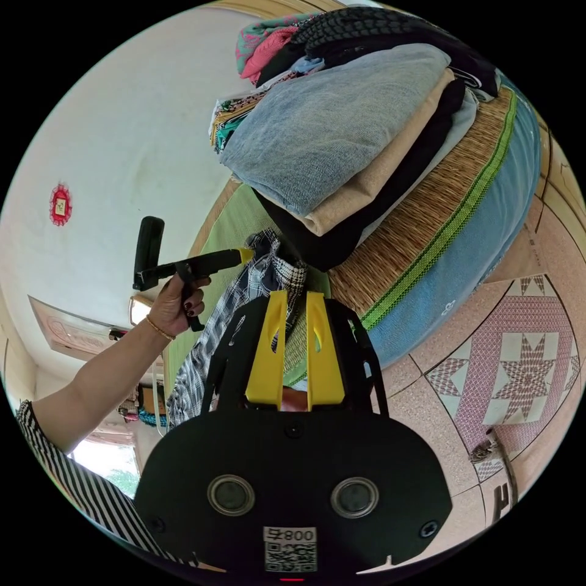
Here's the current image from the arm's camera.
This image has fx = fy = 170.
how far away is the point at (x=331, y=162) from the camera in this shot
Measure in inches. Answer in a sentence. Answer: The camera sees the point at (x=331, y=162) at a depth of 3.9 inches.
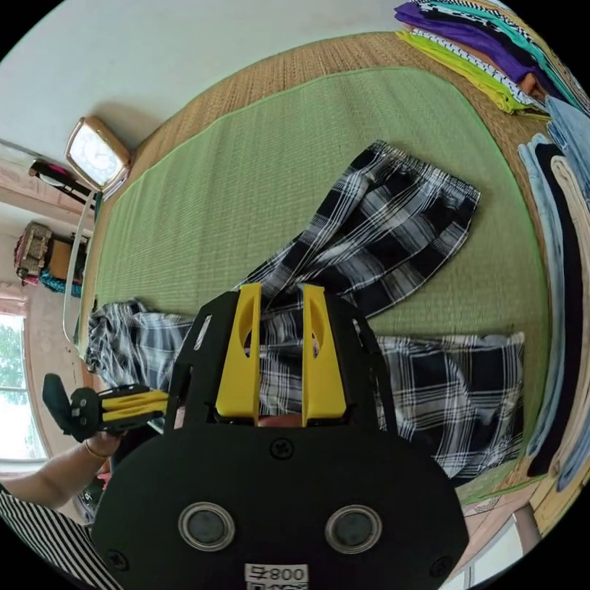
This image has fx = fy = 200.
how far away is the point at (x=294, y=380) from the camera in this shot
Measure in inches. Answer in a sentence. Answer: The camera sees the point at (x=294, y=380) at a depth of 8.2 inches.
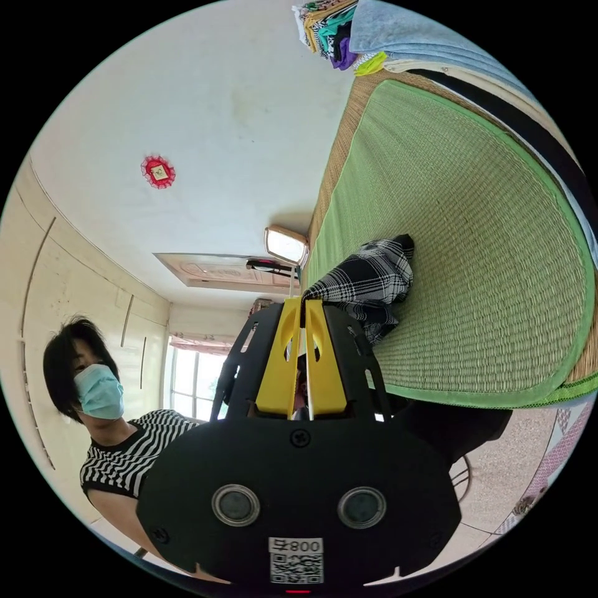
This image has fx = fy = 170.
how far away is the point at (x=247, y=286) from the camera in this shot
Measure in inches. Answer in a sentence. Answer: The camera sees the point at (x=247, y=286) at a depth of 97.2 inches.
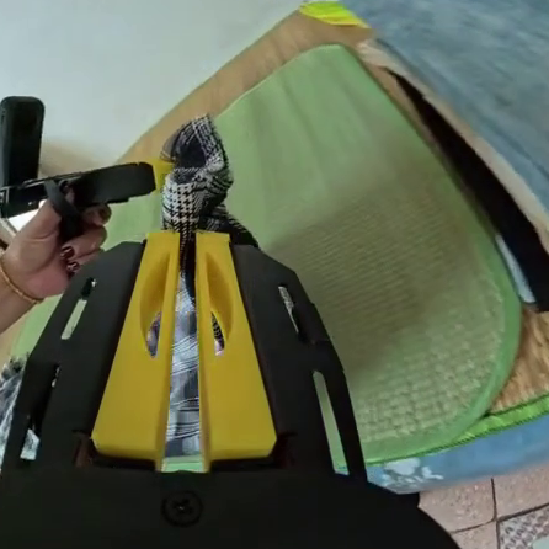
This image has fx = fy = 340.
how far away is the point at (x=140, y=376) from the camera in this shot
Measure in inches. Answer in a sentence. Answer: The camera sees the point at (x=140, y=376) at a depth of 2.7 inches.
